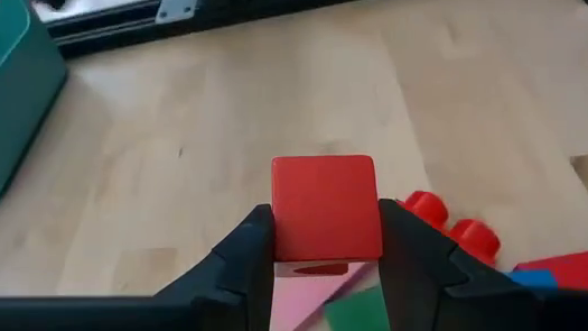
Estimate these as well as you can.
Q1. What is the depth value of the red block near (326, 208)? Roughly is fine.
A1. Estimated at 4 in.

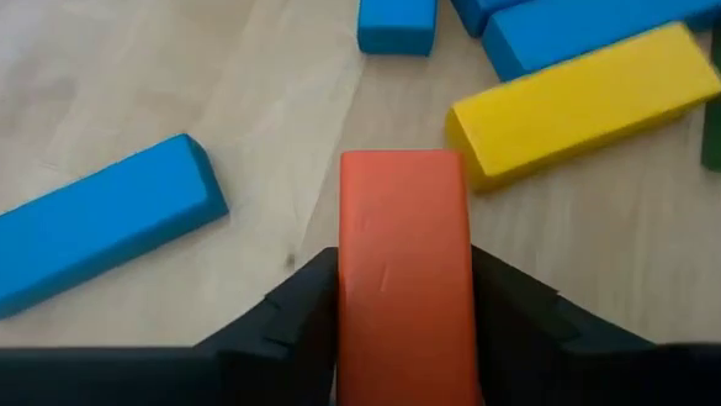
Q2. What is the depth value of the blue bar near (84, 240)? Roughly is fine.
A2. Estimated at 4 in.

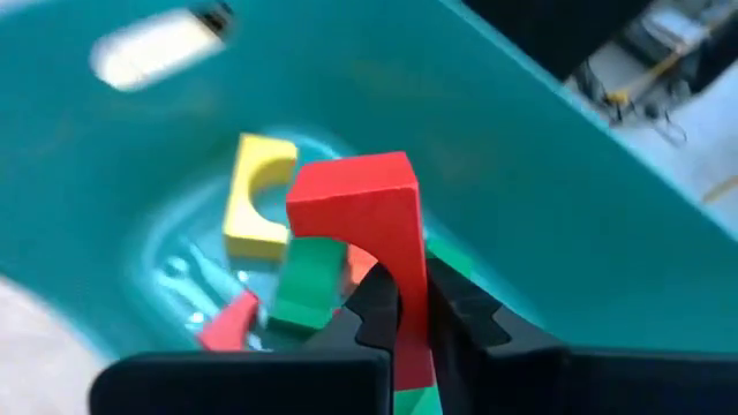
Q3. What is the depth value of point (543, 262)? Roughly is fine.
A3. Estimated at 8 in.

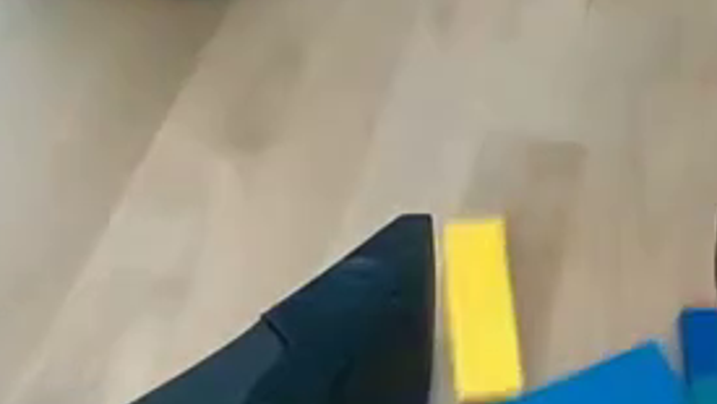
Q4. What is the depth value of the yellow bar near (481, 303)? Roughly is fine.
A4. Estimated at 13 in.

